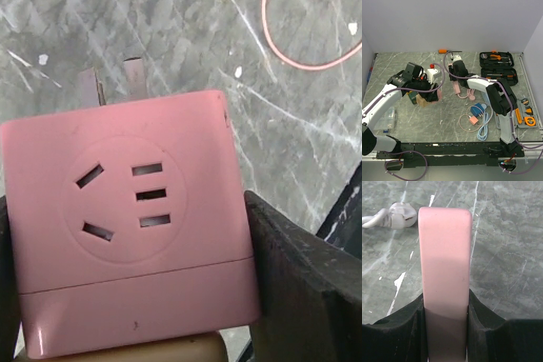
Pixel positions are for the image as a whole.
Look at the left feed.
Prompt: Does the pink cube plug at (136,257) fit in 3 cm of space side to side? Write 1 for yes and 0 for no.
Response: 0

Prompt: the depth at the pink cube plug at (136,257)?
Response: 11.0 cm

